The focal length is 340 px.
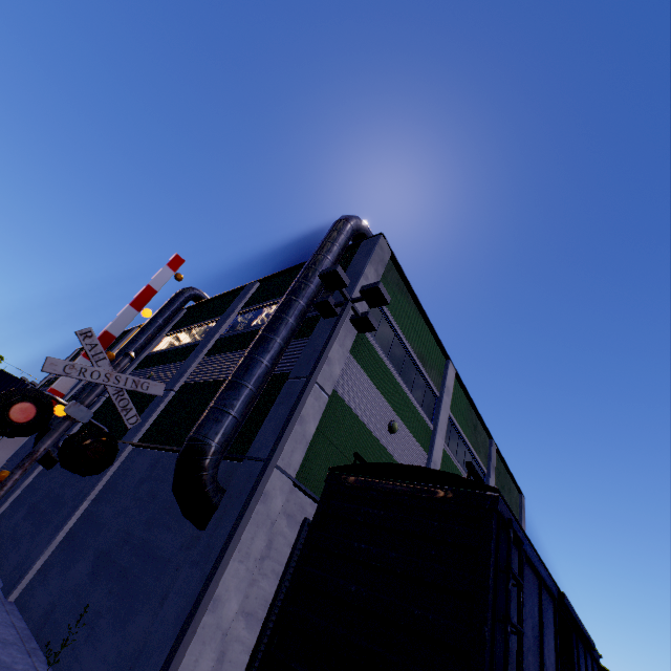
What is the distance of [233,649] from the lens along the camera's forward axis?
6703 millimetres

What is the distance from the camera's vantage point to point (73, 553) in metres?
9.85

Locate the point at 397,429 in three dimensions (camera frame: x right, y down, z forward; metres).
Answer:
(2.32, 3.50, 12.50)

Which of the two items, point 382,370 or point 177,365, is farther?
point 177,365

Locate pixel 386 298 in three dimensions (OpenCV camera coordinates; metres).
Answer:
(1.41, -1.03, 9.32)

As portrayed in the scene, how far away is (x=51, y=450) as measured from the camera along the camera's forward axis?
1586cm

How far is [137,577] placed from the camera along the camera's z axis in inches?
305

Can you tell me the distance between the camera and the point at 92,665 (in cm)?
668

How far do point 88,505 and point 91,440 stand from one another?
8.35 metres

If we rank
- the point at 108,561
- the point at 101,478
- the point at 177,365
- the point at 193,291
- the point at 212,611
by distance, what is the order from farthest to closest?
the point at 193,291 > the point at 177,365 > the point at 101,478 > the point at 108,561 > the point at 212,611

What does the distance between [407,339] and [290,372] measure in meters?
6.61

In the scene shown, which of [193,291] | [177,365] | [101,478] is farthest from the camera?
[193,291]

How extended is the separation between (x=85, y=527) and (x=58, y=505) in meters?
3.43

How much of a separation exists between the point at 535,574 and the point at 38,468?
2111 cm

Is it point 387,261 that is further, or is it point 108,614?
point 387,261

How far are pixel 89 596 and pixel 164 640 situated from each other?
3768 millimetres

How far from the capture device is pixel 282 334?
9.95 m

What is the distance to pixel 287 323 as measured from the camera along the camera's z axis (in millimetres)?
10195

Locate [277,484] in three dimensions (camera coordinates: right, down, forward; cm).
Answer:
(-136, 350, 787)

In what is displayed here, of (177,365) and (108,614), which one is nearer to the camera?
(108,614)

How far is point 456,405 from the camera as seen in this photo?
1833cm

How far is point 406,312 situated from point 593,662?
1247cm

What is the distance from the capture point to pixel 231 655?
6.65 m
